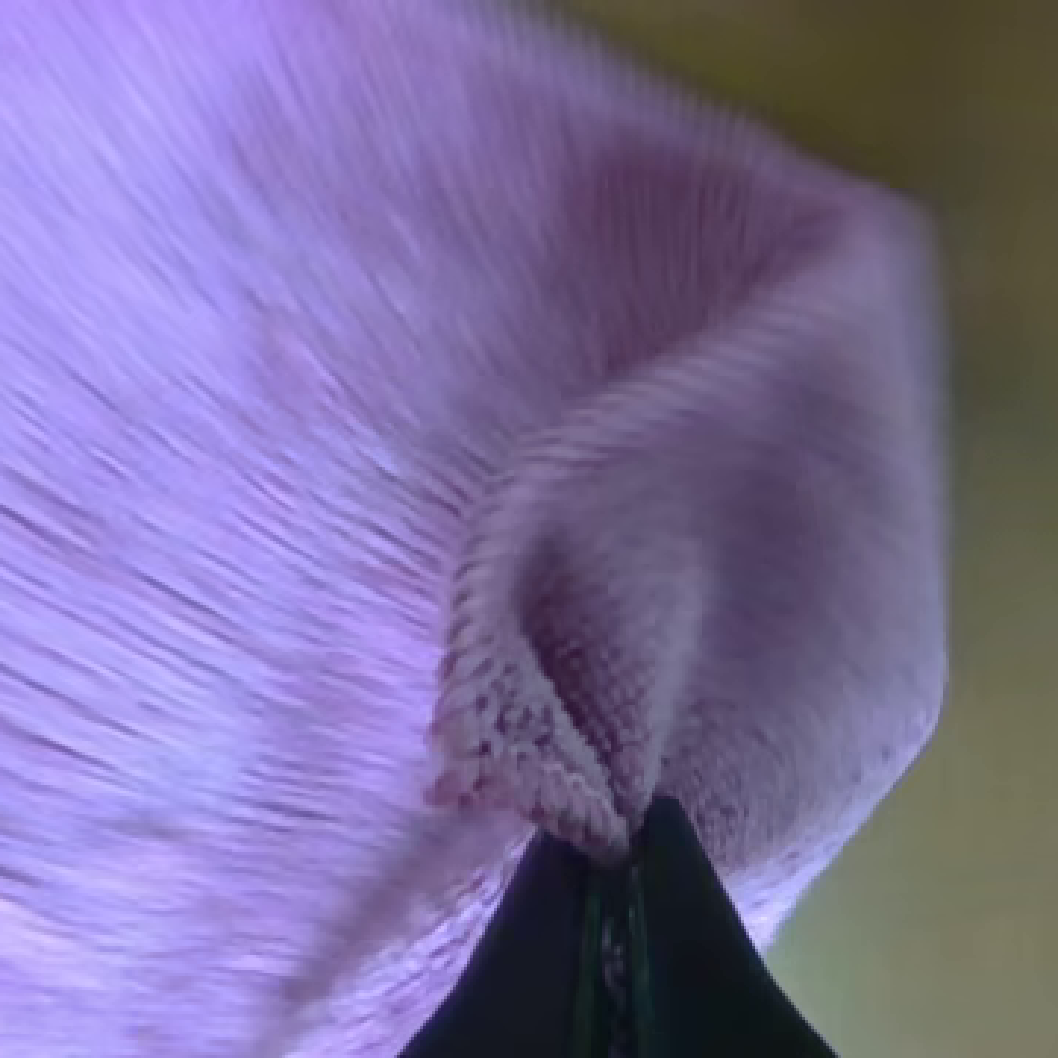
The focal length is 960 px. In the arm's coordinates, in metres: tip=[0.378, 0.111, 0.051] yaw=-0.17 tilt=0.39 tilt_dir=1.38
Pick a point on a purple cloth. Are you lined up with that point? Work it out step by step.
Purple cloth: at (304, 454)
Spot straight below the gripper: (598, 721)
Error right in the image: about -0.048 m
Error up in the image: about 0.044 m
Image right, in the arm's axes = (cos(yaw), sin(yaw)) = (cos(-0.17), sin(-0.17)) = (0.986, -0.169)
Image up, in the arm's axes = (-sin(yaw), cos(yaw)) = (0.169, 0.986)
Move = error right * image right + error up * image up = -0.048 * (0.986, -0.169) + 0.044 * (0.169, 0.986) = (-0.040, 0.051) m
Goal = tip + move = (0.378, 0.111) + (-0.040, 0.051) = (0.338, 0.162) m
Distance to move = sqrt((-0.040)^2 + 0.051^2) = 0.065 m
Lined up (within 0.02 m)? 0.065 >= 0.02, so no
